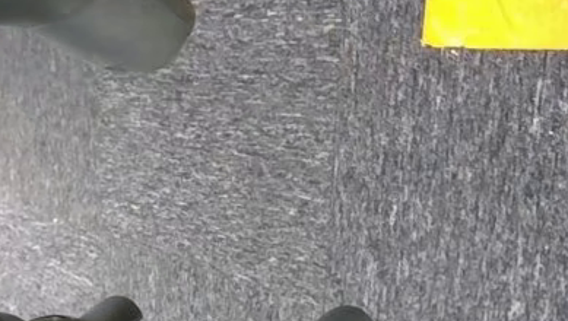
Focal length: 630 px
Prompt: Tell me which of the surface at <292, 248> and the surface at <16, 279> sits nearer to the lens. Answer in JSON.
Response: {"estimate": "surface at <292, 248>"}

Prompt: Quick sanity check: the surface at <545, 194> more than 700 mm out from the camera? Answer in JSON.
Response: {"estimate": false}

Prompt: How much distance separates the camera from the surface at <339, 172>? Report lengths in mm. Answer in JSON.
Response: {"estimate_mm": 650}

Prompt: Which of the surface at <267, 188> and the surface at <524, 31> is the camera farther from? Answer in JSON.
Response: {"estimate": "surface at <267, 188>"}

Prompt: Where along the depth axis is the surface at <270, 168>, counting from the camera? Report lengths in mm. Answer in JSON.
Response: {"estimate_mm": 710}

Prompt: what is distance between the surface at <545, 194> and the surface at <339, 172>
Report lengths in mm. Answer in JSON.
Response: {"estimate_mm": 196}

